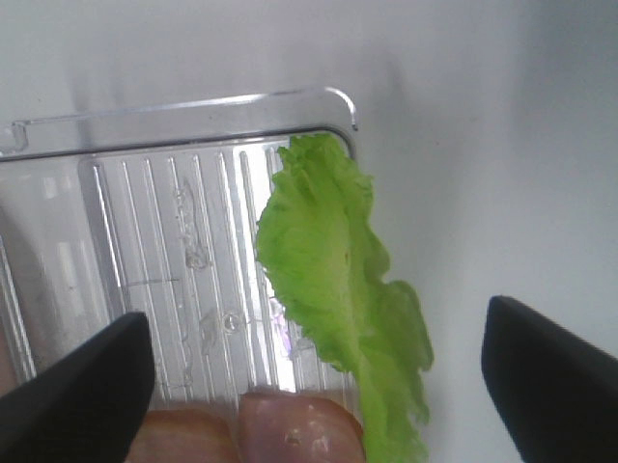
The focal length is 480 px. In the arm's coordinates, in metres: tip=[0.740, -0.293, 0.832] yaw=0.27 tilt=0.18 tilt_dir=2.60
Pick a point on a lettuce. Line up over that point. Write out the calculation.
Lettuce: pixel (333, 290)
Spot straight below the gripper: (328, 250)
Error right in the picture ≈ 0.003 m
Error up in the picture ≈ -0.018 m
Picture right, in the arm's axes = (cos(yaw), sin(yaw)) = (cos(0.27), sin(0.27)) = (0.964, 0.267)
Picture up, in the arm's axes = (-sin(yaw), cos(yaw)) = (-0.267, 0.964)
Move = error right × picture right + error up × picture up = 0.003 × (0.964, 0.267) + (-0.018) × (-0.267, 0.964) = (0.008, -0.017) m
Goal = tip + move = (0.740, -0.293) + (0.008, -0.017) = (0.748, -0.310) m
Distance to move = √(0.008² + (-0.017)²) = 0.019 m
Lined up before the move (within 0.02 m)? 0.019 < 0.02, so yes
